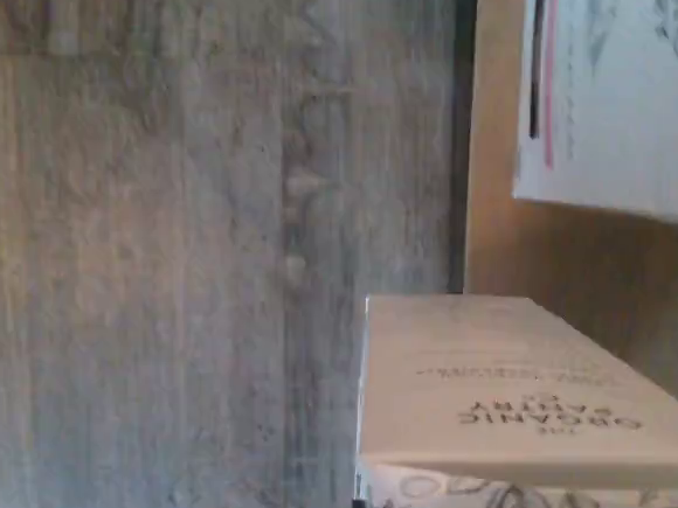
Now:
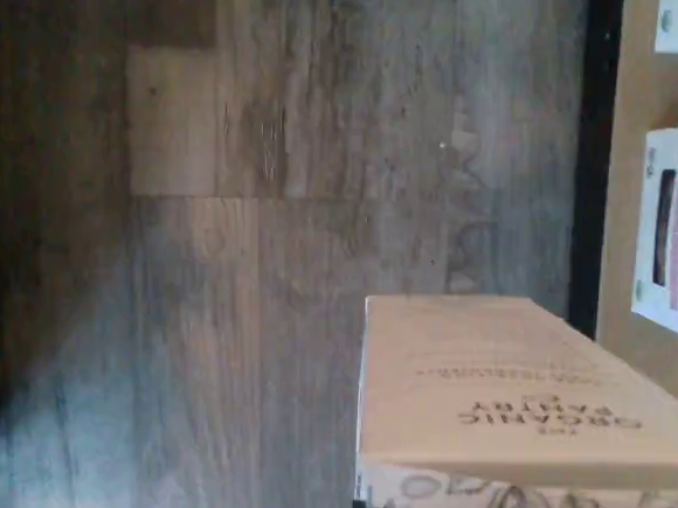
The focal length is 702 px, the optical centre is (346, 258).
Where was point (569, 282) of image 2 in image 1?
[453, 178]
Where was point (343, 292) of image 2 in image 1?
[137, 190]
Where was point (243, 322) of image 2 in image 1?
[0, 232]
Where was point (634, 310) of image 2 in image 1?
[516, 196]
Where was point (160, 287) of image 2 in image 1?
out of view
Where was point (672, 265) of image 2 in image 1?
[548, 100]
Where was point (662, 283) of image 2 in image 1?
[539, 137]
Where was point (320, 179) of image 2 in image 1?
[98, 27]
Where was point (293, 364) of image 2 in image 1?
[73, 292]
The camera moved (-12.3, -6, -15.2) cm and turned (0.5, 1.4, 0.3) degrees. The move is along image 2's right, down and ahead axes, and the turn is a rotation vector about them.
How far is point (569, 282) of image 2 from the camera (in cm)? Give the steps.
Match in image 1: (453, 178)
Lens distortion: small
Without the rotation = (453, 178) rotated by (-0.5, -1.4, -0.3) degrees = (435, 184)
Parallax in x = 435 − 569 = -134 px
Pixels from centre = 435 − 346 = 89 px
Depth = (focal length × move right − pixels from centre × move ahead) / parallax = (702 × (-12.3) − 89 × (-15.2)) / (-134) = (-8634.6 − (-1352.8)) / (-134) = -7281.8 / (-134) = 54.3 cm
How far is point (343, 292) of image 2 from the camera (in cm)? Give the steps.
Match in image 1: (137, 190)
Lens distortion: small
Without the rotation = (137, 190) rotated by (-0.5, -1.4, -0.3) degrees = (118, 197)
Parallax in x = 118 − 343 = -225 px
Pixels from centre = 118 − 346 = -228 px
Depth = (focal length × move right − pixels from centre × move ahead) / parallax = (702 × (-12.3) − (-228) × (-15.2)) / (-225) = (-8634.6 − 3465.6) / (-225) = -12100.2 / (-225) = 53.8 cm
